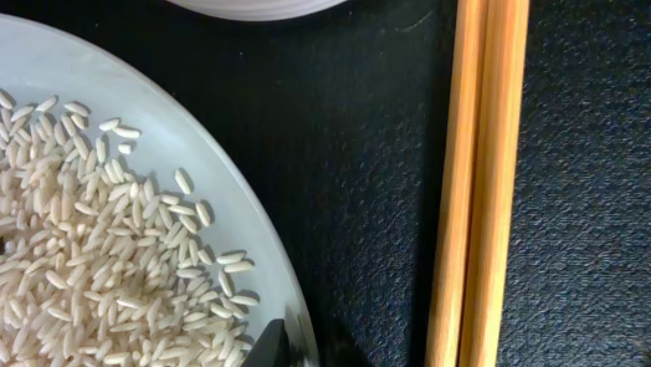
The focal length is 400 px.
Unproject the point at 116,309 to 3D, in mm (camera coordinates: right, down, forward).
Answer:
(-57, 34, 106)

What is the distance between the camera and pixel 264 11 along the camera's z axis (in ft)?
0.343

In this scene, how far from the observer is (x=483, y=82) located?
0.306 ft

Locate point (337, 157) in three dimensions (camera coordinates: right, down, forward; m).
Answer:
(0.003, -0.007, 0.102)

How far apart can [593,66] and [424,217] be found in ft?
0.174

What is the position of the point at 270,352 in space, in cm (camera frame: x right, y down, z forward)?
(-1.0, 3.1, 7.3)

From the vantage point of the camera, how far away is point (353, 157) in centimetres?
10.2

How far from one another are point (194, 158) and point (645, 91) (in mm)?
110

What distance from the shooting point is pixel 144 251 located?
4.19 inches

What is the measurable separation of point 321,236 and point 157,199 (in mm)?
45

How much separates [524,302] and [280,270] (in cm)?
6.0

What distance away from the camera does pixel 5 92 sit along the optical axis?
11.1 cm

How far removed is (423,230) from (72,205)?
93 millimetres

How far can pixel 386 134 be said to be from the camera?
10.1cm

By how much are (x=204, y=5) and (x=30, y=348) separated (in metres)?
0.105

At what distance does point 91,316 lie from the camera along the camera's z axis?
106 millimetres

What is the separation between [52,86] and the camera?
10.9 cm

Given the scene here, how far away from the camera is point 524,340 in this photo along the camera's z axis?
0.317ft
